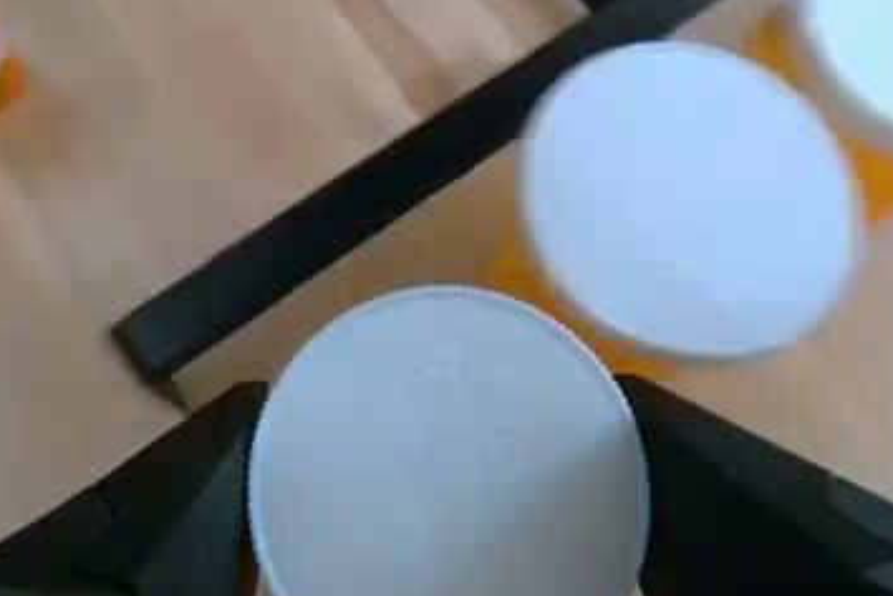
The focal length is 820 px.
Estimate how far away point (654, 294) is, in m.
0.098
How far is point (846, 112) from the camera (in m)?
0.110
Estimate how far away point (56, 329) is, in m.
0.310
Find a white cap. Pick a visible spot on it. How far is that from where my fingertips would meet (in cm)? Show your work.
Where the fingertips would meet: at (448, 408), depth ≈ 10.9 cm
White cap: at (450, 488), depth ≈ 8.7 cm
Ahead = object depth - fingertip depth = 8.7 - 10.9 = -2.2 cm
Right of the fingertips ≈ -0.2 cm
Down from the fingertips ≈ 0.5 cm
Straight-line distance = √(ahead² + right² + down²) = √((-2.2)² + (-0.2)² + 0.5²) = 2.3 cm
